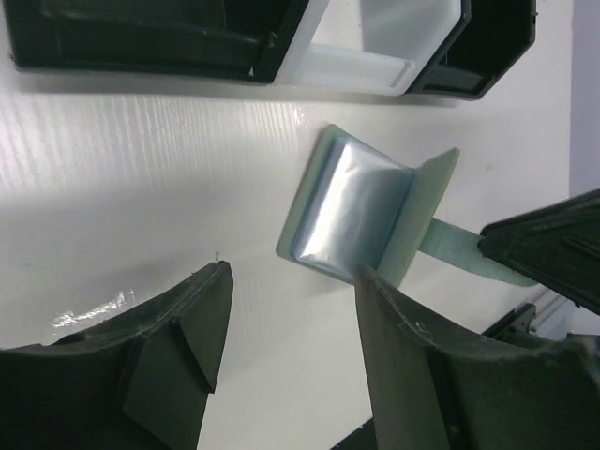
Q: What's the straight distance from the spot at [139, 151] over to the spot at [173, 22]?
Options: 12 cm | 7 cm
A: 7 cm
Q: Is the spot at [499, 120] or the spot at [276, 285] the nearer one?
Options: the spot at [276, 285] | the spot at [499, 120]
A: the spot at [276, 285]
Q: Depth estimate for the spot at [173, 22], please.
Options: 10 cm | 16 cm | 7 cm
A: 16 cm
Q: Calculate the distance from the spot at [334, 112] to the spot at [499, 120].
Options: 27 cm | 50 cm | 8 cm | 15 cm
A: 27 cm
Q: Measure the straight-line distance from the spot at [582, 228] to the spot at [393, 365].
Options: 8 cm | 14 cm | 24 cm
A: 14 cm
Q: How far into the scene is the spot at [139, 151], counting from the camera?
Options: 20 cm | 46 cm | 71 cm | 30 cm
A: 20 cm
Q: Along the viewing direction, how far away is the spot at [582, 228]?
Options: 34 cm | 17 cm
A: 17 cm
